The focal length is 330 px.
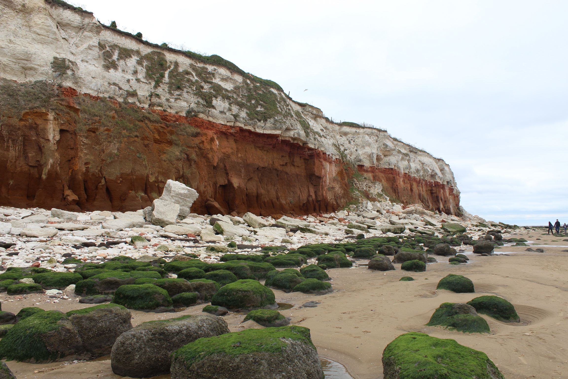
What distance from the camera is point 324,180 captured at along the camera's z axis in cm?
3334

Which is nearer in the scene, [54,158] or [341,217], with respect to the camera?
[54,158]

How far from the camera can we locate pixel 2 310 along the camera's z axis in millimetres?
5598

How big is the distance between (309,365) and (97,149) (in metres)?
19.4

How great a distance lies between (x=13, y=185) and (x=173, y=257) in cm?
1168

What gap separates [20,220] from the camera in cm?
1355

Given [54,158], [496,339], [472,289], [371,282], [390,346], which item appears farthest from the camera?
[54,158]

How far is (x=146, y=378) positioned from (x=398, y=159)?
45353 mm

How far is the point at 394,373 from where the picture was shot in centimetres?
311

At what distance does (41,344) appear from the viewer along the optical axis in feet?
13.2

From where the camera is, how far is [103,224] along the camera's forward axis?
1439 centimetres

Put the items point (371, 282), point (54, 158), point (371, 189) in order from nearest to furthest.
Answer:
point (371, 282) → point (54, 158) → point (371, 189)

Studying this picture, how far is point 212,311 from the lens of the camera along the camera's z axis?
19.6ft

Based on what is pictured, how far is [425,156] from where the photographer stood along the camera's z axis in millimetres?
54875

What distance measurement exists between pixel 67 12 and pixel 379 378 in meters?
26.4

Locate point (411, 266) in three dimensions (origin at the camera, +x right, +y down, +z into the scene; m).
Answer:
(4.13, 2.48, 10.76)

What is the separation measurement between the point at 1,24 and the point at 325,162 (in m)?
26.1

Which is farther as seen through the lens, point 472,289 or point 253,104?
point 253,104

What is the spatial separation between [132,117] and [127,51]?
5.58 metres

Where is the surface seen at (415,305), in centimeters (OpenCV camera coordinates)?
(250, 220, 630)

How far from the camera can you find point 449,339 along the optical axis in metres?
3.77

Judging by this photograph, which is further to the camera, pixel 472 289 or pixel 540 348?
pixel 472 289

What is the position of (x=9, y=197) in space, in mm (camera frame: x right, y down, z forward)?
(-13501, 395, 16328)
